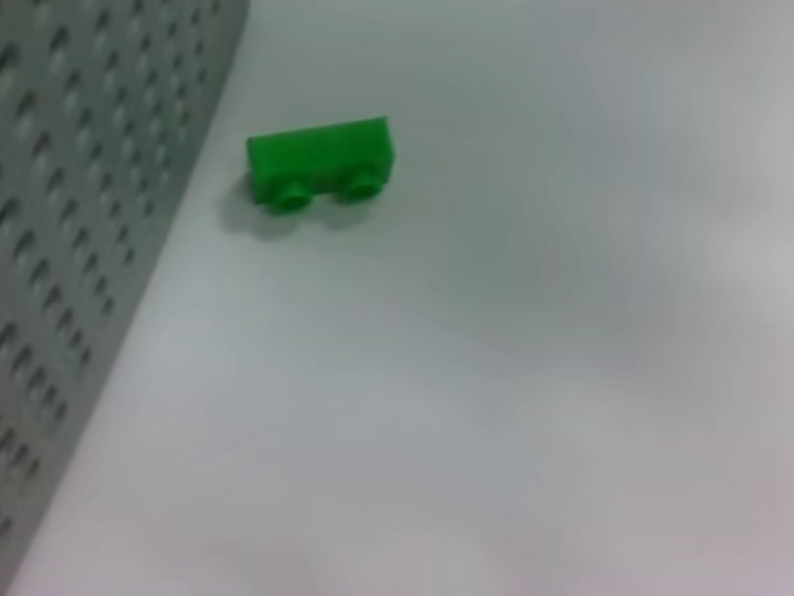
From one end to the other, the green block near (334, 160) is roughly 3.1 centimetres.
